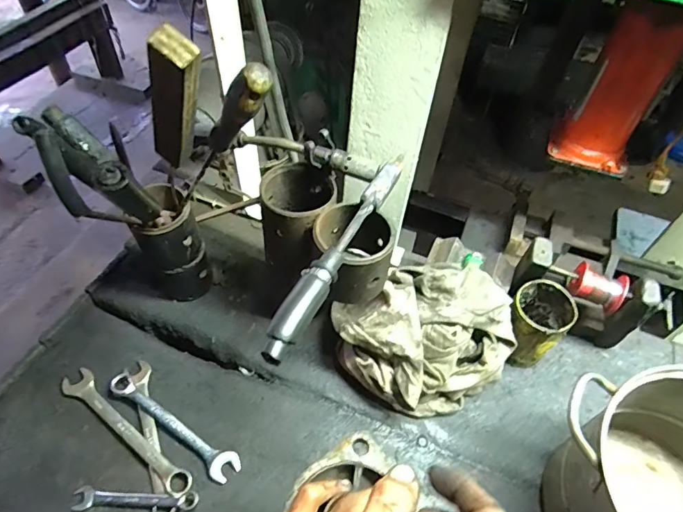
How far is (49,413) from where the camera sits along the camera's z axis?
58.1cm

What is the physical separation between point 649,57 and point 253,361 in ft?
2.317

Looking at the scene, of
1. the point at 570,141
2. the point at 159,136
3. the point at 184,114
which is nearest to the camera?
the point at 184,114

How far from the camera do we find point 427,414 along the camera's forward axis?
58.6cm

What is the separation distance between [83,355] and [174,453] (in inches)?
7.83

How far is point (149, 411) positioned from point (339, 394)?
0.247m

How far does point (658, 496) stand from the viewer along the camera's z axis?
55.0cm

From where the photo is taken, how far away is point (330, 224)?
514mm

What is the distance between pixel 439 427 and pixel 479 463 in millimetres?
61

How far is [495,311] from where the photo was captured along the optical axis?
0.544 metres

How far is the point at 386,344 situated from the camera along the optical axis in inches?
21.45

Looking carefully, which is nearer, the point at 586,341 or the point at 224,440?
the point at 224,440

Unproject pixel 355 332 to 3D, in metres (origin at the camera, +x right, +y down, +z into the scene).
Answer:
(0.017, 0.094, 0.555)

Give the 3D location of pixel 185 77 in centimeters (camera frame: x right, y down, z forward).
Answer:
(-9.6, -11.0, 27.8)

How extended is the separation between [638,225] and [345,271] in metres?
1.355

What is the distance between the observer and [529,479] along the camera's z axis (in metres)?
0.553

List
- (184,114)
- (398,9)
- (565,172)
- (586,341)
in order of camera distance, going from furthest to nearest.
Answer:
1. (565,172)
2. (586,341)
3. (398,9)
4. (184,114)

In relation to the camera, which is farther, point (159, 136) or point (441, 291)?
point (441, 291)

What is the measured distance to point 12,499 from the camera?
51.7 cm

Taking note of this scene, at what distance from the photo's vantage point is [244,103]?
0.380 meters

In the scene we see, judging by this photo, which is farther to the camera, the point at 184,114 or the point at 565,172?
the point at 565,172

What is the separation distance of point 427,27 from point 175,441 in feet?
2.088

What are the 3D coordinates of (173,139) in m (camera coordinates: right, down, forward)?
(-0.138, -0.097, 0.372)
